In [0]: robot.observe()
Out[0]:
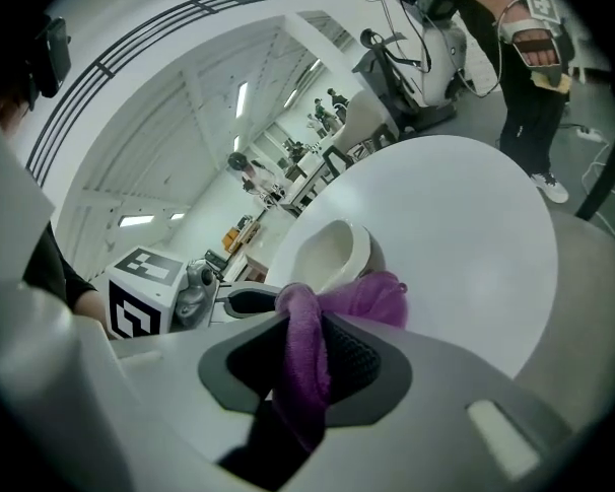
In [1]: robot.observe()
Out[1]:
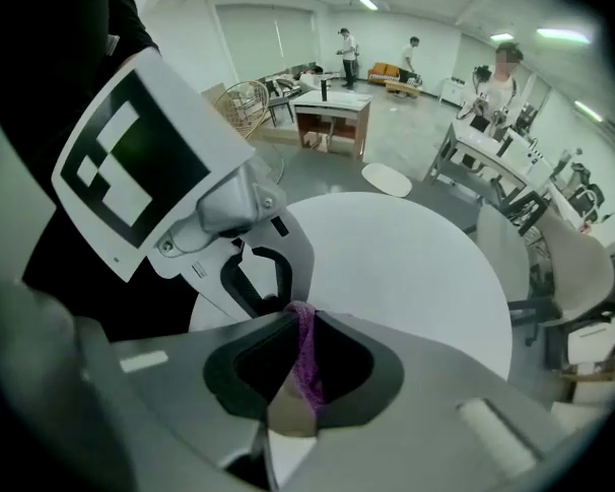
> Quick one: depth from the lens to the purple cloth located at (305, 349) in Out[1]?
80 mm or so.
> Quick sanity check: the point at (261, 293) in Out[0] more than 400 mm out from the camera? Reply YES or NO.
NO
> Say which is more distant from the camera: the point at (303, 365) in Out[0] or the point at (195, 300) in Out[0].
The point at (195, 300) in Out[0] is further away.
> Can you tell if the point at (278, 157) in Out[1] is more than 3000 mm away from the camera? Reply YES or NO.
NO
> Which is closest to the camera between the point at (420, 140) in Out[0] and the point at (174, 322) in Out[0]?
Pretty sure it's the point at (174, 322) in Out[0].
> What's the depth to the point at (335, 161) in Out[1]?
Looks like 1263 mm.
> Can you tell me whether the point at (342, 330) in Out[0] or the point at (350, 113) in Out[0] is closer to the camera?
The nearer one is the point at (342, 330) in Out[0].
